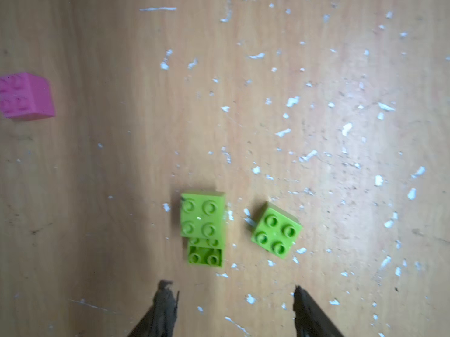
Q: Working up from the photo's lower edge, would the lime green lego brick at pixel (208, 256) be met later than the pink brick at pixel (25, 101)?
A: no
Q: To list the lime green studded plastic brick at pixel (277, 231) ahead of the lime green lego brick at pixel (208, 256) when naming things across the image from one edge to the other, which edge, right or left, do you begin at?
A: right
Q: Would it be wrong to deny that the lime green studded plastic brick at pixel (277, 231) is to the right of the lime green lego brick at pixel (208, 256), from the camera's perspective?
A: yes
Q: Dragging the pink brick at pixel (25, 101) to the right in the image: toward the centre or away from the centre?
A: toward the centre
